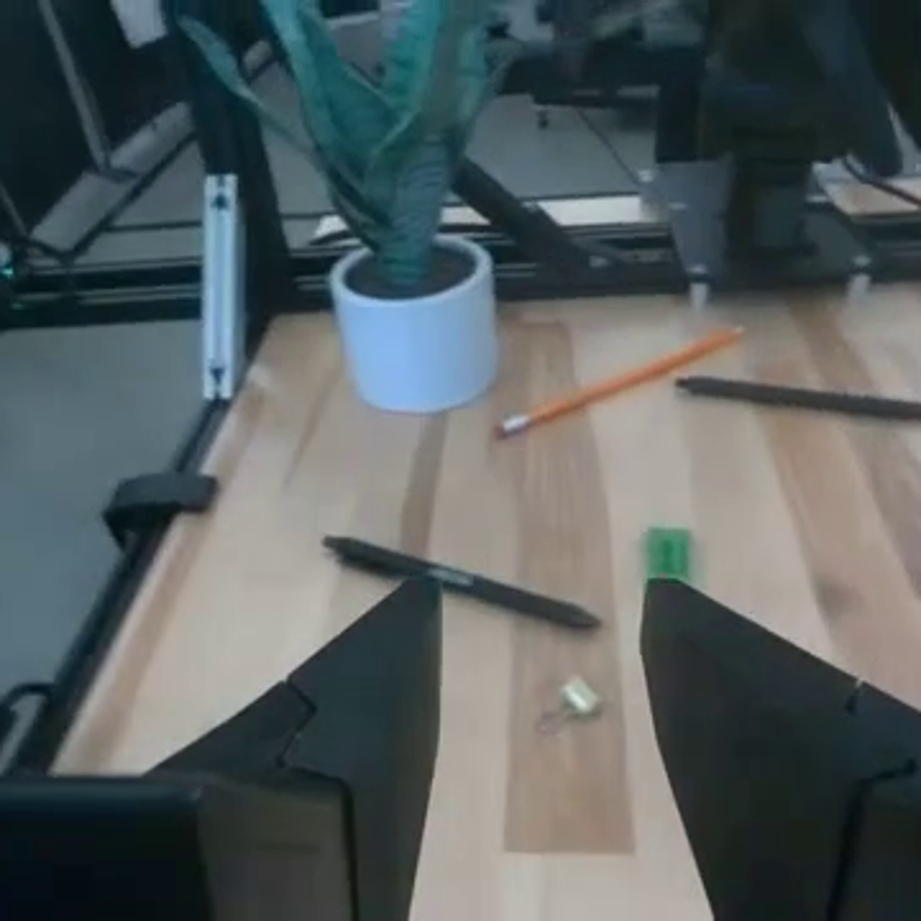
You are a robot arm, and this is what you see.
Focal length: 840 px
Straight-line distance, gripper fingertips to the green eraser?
30.0 centimetres away.
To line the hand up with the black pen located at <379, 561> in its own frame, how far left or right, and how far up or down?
Shift 5.3 centimetres to the left and 12.9 centimetres down.
